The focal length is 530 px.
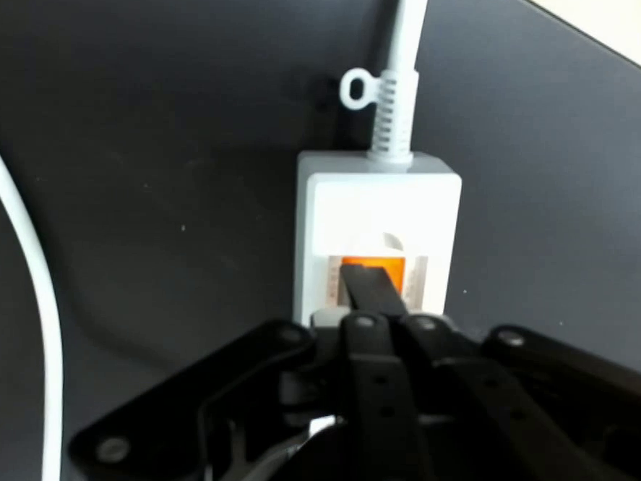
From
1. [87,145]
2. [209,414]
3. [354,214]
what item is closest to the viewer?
[209,414]

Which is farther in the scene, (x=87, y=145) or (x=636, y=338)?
(x=636, y=338)

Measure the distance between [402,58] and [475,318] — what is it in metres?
0.118

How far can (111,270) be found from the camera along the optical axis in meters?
0.209

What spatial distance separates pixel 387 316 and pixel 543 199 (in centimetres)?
11.5

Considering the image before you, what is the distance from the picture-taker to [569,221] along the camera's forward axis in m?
0.226

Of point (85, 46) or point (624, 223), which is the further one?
point (624, 223)

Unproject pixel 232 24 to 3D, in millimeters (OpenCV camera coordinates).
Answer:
(-31, -75, 183)

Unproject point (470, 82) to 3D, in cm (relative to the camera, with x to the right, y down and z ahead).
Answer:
(5.5, -5.8, 20.1)

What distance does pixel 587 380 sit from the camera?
11.1cm

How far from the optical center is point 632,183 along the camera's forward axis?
224 mm

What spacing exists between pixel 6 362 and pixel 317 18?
19.0cm

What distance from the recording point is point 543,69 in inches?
7.97

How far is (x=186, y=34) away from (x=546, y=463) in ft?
0.545

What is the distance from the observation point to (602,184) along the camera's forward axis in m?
0.222

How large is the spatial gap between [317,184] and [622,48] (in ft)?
0.418

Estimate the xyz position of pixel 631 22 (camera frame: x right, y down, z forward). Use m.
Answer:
(0.110, -0.078, 0.201)

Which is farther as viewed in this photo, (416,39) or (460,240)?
(460,240)

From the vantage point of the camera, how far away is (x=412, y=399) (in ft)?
0.311

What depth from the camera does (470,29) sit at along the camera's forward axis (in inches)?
7.64

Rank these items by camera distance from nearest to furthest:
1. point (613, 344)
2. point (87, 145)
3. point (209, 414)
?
point (209, 414)
point (87, 145)
point (613, 344)

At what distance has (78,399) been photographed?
228 millimetres

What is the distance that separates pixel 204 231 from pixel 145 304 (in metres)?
0.041
